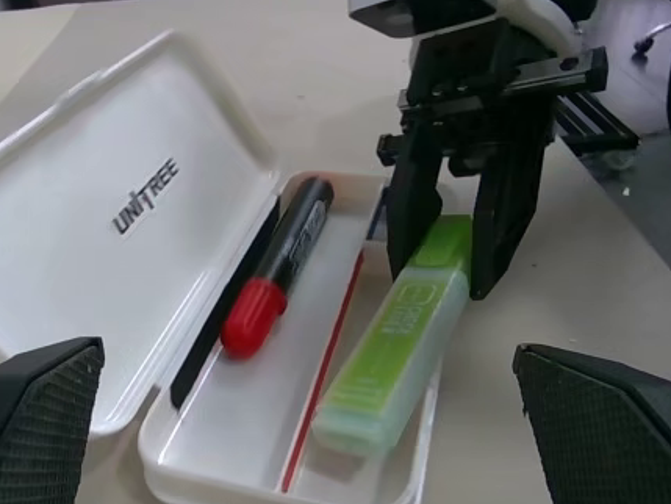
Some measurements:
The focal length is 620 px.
Quick one: depth of the red marker?
Approx. 23.4 centimeters
I'm about to grab the green highlighter. How wide is it?
Approx. 2.5 centimeters
For my lab report, what is the width of the red marker?
Approx. 1.7 centimeters
How far off is the green highlighter at (365, 410) from the red marker at (260, 304)?
Approx. 7.2 centimeters
